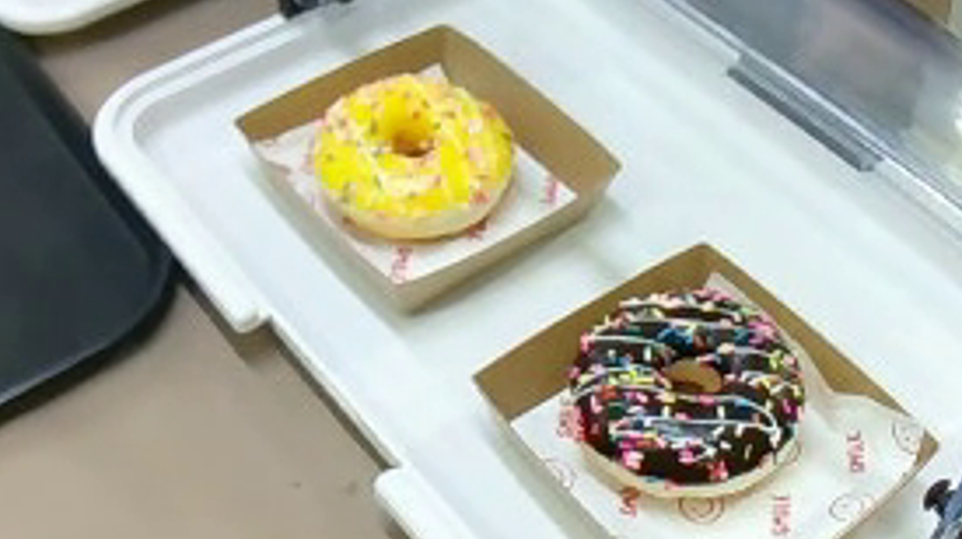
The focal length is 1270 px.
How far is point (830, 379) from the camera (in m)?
0.509
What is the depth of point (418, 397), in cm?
52.6
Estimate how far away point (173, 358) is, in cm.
54.2
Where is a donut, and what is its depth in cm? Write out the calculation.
Location: (411, 155)
Edge pixels: (313, 157), (512, 157)
Size in the image = 512 - 313 = 199 px
Actual size: about 9.2 cm
Depth = focal length * actual size / size in the image = 1270 * 9.2 / 199 = 58.7 cm
